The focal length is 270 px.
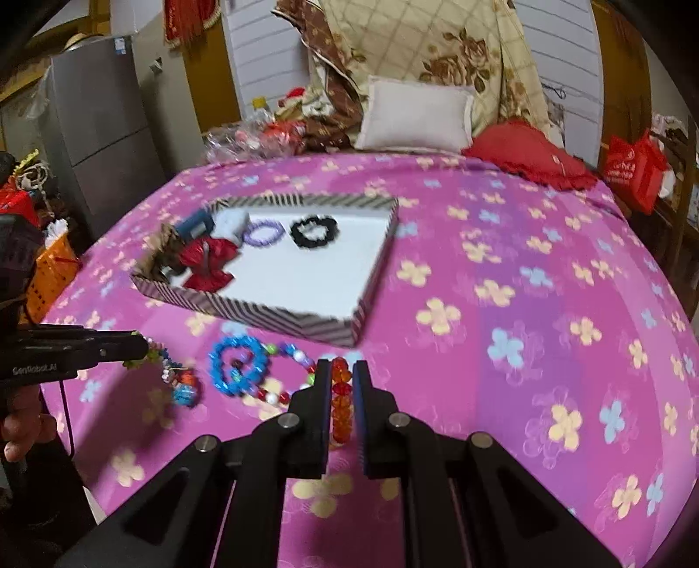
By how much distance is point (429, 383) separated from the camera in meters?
0.187

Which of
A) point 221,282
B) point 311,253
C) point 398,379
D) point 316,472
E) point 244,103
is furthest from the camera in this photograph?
point 244,103

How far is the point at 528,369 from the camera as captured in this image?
0.577ft

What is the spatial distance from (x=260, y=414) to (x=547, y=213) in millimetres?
529

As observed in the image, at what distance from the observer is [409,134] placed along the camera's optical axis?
0.751 meters

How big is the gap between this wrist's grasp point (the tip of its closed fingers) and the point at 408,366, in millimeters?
93

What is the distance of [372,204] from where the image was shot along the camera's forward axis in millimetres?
359

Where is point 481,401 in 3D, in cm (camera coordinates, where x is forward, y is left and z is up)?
(16.8, -10.7, -7.6)

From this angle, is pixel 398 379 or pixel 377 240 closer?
pixel 398 379

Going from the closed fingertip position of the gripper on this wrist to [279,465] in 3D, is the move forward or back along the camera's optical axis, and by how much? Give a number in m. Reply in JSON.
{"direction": "back", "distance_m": 0.068}

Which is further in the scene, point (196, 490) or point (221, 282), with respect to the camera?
point (221, 282)

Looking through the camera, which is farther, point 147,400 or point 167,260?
point 167,260

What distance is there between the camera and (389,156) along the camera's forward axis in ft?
2.040

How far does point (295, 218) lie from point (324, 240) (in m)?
0.100

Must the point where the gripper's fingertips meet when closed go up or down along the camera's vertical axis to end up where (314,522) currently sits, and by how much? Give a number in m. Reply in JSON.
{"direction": "down", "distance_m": 0.103}

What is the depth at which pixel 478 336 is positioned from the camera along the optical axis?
0.210 metres

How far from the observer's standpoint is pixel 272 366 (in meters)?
0.218

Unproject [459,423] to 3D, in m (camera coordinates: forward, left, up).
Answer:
(0.160, -0.086, -0.087)

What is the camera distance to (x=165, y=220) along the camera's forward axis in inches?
21.57

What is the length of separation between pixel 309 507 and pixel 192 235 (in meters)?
0.399

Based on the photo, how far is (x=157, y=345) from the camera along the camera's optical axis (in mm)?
180

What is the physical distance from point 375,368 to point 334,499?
104mm

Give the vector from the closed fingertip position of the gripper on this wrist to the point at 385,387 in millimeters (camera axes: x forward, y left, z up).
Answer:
(62, -35, -30)

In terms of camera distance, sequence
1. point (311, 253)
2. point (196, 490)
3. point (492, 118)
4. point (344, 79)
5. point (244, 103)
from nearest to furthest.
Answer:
point (196, 490), point (311, 253), point (492, 118), point (344, 79), point (244, 103)

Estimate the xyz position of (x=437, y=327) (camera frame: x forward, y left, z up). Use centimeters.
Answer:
(22.5, -8.9, -2.5)

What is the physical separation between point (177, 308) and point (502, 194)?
1.898 ft

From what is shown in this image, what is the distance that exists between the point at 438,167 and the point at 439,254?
32.5cm
